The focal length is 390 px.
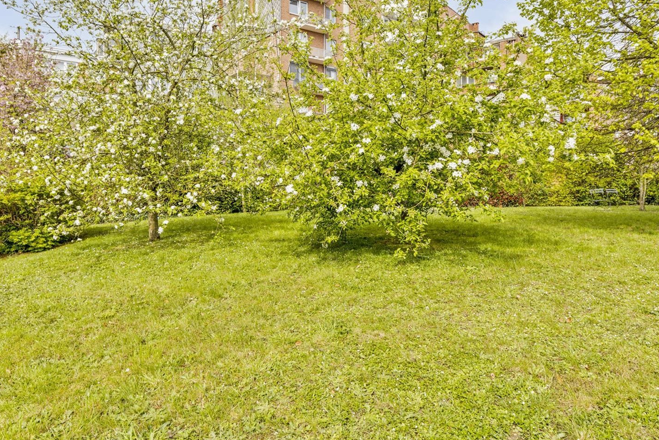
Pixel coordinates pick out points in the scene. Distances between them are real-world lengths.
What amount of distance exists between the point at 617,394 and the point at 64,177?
11.3 meters

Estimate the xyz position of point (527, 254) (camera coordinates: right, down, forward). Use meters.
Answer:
(4.42, 0.72, 9.10)

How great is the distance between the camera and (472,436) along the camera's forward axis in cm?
354

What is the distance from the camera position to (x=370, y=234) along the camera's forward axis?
449 inches

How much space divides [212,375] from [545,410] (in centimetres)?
332

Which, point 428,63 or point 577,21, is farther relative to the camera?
point 577,21

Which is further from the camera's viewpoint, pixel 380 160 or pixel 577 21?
pixel 577 21

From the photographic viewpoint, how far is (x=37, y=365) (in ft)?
15.0

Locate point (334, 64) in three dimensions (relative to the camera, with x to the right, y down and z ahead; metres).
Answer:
(0.09, -3.98, 9.53)

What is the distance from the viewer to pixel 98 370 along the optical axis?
4.49 meters

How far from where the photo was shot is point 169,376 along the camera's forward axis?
14.4 ft

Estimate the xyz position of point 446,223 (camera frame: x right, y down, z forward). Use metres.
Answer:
(3.77, 0.03, 12.97)

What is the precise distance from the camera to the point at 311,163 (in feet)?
26.8

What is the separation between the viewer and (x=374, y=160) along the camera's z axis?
852 centimetres

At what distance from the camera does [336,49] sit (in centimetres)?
947

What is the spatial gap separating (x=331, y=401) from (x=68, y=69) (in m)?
10.7

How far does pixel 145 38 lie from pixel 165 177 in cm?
412

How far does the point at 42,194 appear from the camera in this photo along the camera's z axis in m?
10.6

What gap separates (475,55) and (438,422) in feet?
28.2

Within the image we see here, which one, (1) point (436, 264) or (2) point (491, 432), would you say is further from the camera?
(1) point (436, 264)

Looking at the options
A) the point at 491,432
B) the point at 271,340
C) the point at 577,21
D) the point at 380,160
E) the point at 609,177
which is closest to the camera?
the point at 491,432

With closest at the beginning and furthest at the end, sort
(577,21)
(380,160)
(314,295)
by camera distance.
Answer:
(314,295) → (380,160) → (577,21)

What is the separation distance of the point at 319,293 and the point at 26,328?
14.7 ft
